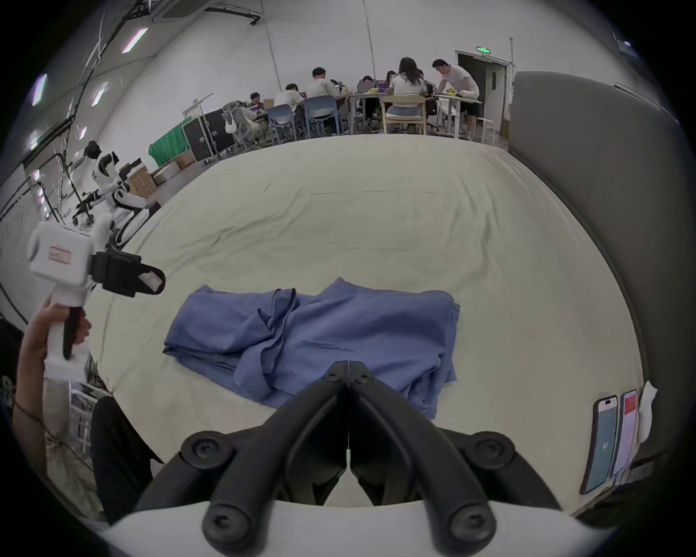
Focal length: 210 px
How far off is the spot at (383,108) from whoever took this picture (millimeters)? 2047 mm.
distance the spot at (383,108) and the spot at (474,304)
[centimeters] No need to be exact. 287 cm.
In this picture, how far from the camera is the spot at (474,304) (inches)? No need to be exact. 10 in.
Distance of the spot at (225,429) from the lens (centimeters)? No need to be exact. 19 cm.
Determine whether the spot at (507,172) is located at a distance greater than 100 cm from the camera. No.
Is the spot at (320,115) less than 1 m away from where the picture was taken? No.
